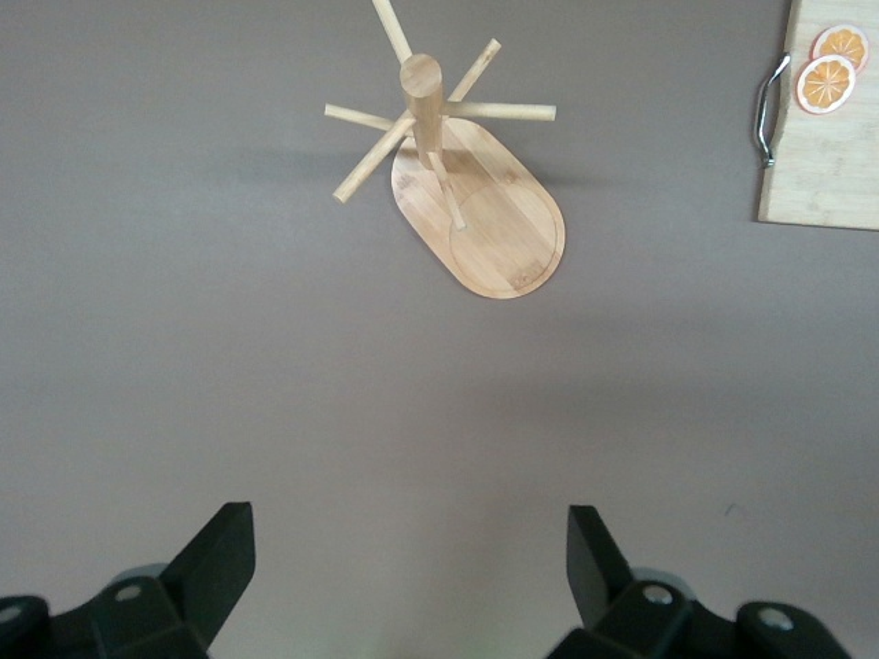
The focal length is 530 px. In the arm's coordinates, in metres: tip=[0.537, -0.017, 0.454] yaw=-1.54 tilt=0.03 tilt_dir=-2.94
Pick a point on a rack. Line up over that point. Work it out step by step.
Rack: at (423, 81)
Spot straight below the gripper: (433, 342)
Gap right in the image ≈ 0.002 m
Gap up in the image ≈ 0.190 m
Image right, in the arm's axes = (cos(yaw), sin(yaw)) = (cos(-1.54), sin(-1.54)) = (0.031, -1.000)
Image up, in the arm's axes = (-sin(yaw), cos(yaw)) = (1.000, 0.031)
Move = gap right · image right + gap up · image up = 0.002 · (0.031, -1.000) + 0.190 · (1.000, 0.031) = (0.190, 0.004) m
Target = tip + move = (0.537, -0.017) + (0.190, 0.004) = (0.727, -0.013) m
Length of the move = √(0.190² + 0.004²) = 0.190 m
Lined up before moving (within 0.02 m)? 0.190 ≥ 0.02, so no
